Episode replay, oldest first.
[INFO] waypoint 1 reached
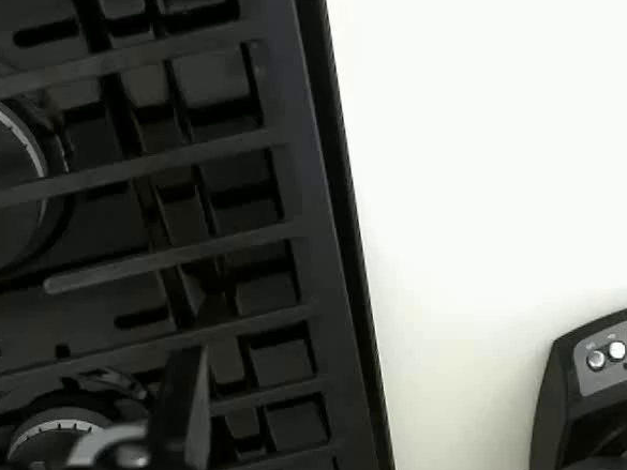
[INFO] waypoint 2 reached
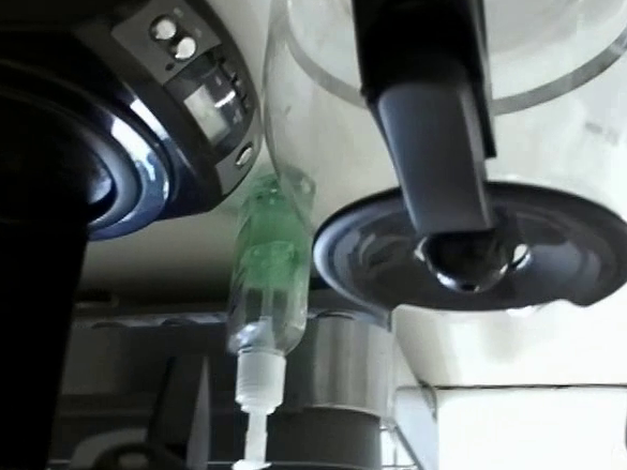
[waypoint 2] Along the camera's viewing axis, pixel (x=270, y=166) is 0.475 meters out.
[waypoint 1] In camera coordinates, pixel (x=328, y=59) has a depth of 0.406 meters.
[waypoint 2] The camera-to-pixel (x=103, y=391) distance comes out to 0.591 meters.
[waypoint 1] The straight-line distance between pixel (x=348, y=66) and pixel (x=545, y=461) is 0.294 meters.
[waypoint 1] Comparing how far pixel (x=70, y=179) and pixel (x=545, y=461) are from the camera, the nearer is pixel (x=70, y=179).
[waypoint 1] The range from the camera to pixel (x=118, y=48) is 0.360 meters.
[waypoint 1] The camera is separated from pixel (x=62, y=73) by 0.364 meters.
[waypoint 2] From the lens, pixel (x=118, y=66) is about 0.338 meters away.
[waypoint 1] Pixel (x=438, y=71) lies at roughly 0.420 meters from the camera.
